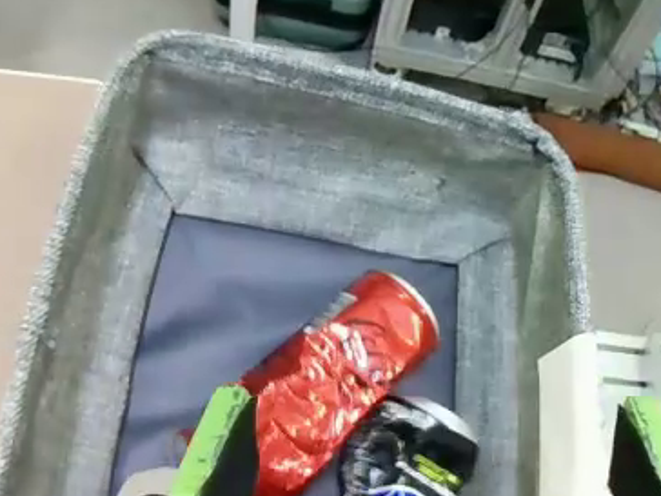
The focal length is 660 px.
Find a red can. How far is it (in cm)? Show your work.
Pixel: (344, 362)
Opposite edges: (277, 351), (356, 424)
Apparent size = sqrt((356 - 277)^2 + (424 - 351)^2) = 108 px
Physical size: about 4.9 cm
Depth = focal length * physical size / apparent size = 660 * 4.9 / 108 = 29.9 cm
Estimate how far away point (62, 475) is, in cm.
24.7
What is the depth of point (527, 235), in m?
0.34
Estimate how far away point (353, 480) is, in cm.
27.7
